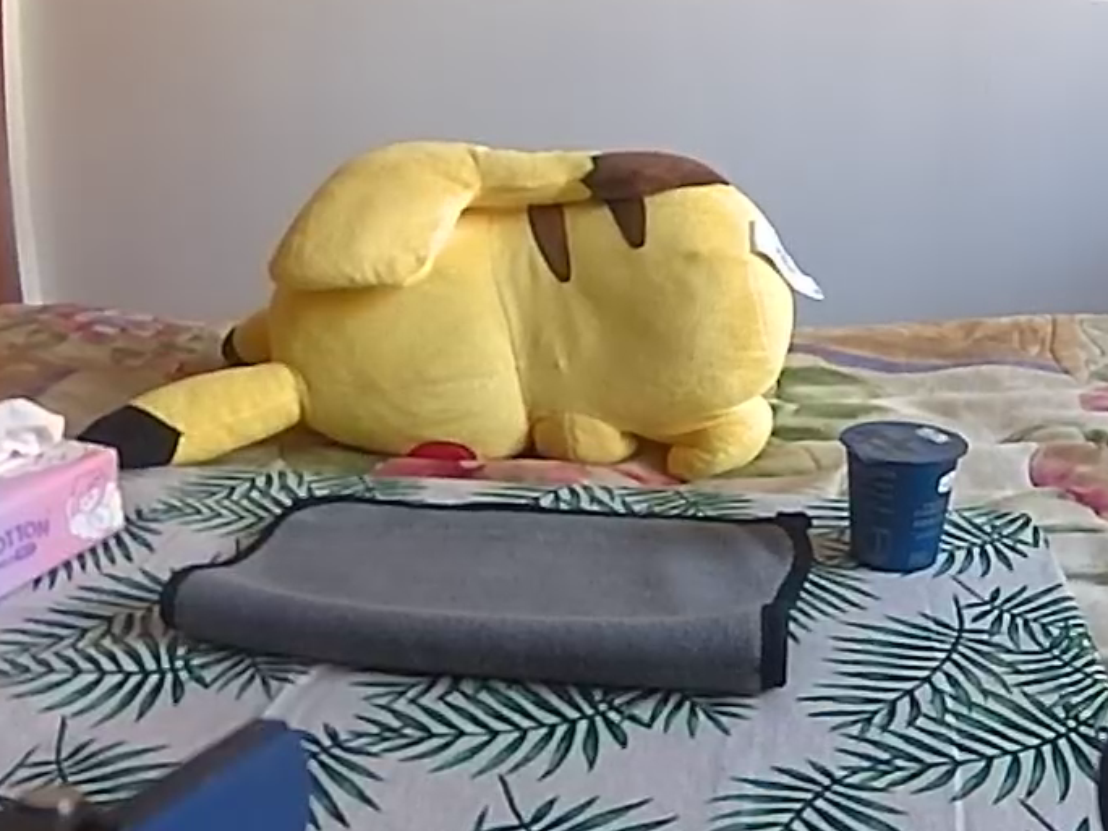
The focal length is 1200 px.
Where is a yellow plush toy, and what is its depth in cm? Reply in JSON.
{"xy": [582, 308], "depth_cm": 83.1}
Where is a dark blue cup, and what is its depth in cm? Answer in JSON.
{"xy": [896, 460], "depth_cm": 61.8}
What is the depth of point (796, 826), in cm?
42.5
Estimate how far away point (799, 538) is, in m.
0.661
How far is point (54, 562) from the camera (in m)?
0.601
